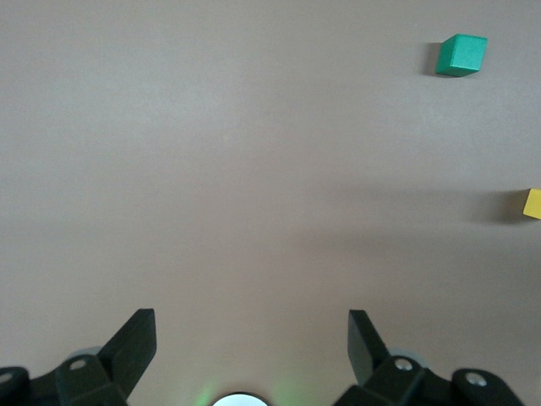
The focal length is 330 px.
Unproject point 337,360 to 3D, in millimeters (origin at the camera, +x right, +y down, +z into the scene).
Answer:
(134, 318, 673)

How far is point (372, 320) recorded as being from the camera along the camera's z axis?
65.3 centimetres

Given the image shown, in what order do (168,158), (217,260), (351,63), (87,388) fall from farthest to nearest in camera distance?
(217,260), (168,158), (351,63), (87,388)

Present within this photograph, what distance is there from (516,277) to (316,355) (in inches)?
16.57

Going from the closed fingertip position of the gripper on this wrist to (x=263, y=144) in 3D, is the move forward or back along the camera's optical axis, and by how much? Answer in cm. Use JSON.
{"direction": "forward", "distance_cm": 42.2}

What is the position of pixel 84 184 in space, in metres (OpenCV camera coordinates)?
(-0.352, -0.041, 0.606)

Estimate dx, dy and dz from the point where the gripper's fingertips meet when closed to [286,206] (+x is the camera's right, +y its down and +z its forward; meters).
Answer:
(0.036, -0.062, 0.445)

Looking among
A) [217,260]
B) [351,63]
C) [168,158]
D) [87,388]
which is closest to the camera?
[87,388]

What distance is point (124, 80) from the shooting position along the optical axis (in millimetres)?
568

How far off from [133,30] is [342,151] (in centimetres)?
41.5

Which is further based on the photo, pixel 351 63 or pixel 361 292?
pixel 361 292

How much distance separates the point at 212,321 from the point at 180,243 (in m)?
0.175

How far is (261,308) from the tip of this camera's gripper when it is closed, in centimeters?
50.7

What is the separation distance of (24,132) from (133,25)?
0.276m

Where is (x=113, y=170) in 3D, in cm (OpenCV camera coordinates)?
(-29.3, -6.7, 60.0)

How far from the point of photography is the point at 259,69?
0.561 m

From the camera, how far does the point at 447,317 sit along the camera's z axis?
65.0 cm

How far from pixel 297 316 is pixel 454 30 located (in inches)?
23.04

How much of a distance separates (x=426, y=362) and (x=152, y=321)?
69.3cm

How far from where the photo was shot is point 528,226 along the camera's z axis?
61.2 cm

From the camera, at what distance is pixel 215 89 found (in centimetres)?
56.9

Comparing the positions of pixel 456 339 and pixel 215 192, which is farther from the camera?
pixel 456 339

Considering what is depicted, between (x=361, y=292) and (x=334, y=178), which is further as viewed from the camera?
(x=361, y=292)

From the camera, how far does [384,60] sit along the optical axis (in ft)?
1.822

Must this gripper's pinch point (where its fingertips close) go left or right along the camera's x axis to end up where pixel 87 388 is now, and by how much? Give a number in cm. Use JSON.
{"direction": "left", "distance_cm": 4.1}

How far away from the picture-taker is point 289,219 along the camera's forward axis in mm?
614

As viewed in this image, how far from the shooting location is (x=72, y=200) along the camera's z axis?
612 millimetres
